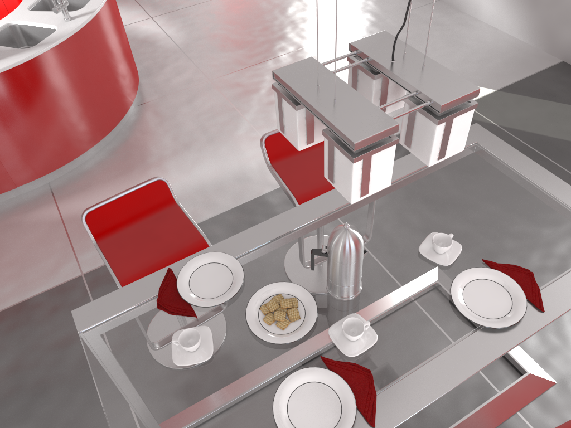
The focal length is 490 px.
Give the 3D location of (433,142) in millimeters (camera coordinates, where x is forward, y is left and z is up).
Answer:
(999, -299, 144)

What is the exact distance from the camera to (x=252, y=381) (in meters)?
1.35

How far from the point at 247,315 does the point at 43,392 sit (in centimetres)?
154

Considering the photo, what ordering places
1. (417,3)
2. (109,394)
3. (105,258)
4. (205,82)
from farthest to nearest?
(417,3)
(205,82)
(105,258)
(109,394)

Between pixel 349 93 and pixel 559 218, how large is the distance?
1.10 metres

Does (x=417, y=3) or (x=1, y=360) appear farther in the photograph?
(x=417, y=3)

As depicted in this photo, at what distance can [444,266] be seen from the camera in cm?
157

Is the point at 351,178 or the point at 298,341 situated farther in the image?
the point at 298,341

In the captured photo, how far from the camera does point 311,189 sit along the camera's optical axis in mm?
2219

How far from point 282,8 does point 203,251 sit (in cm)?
420

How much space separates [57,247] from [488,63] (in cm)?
366

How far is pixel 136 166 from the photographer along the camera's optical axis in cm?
355

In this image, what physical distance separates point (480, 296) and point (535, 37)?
371 cm

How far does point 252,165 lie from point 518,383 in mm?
2104

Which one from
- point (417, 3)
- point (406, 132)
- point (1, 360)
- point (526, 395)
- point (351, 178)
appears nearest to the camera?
point (351, 178)

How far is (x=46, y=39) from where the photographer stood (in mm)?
3078

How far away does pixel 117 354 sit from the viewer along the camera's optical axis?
1425mm

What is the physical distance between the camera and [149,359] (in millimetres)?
1410

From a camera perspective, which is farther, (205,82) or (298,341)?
(205,82)

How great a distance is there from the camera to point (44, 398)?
2.40 meters

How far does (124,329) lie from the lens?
1481mm

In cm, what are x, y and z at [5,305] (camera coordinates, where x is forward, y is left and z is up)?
(279, 158, -51)

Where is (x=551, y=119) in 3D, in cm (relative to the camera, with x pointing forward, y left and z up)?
(364, -196, 70)
